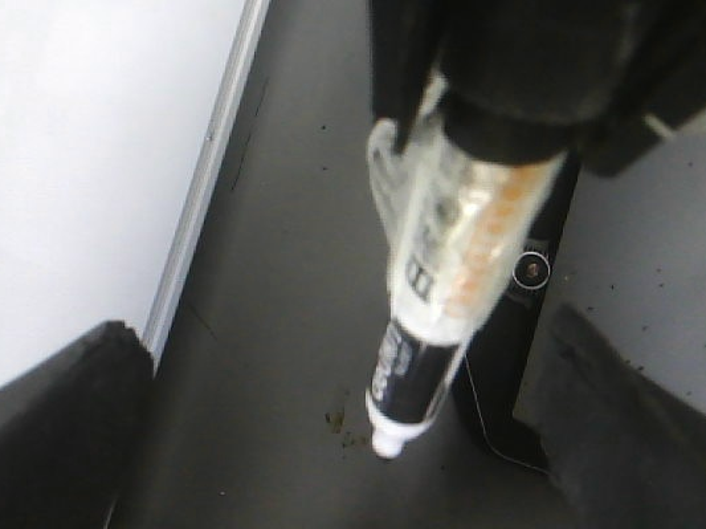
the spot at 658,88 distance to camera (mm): 63
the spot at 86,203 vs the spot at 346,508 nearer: spot at 86,203
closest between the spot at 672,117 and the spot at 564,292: spot at 672,117
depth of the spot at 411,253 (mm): 98
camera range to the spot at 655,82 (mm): 63
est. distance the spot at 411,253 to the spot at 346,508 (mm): 1024
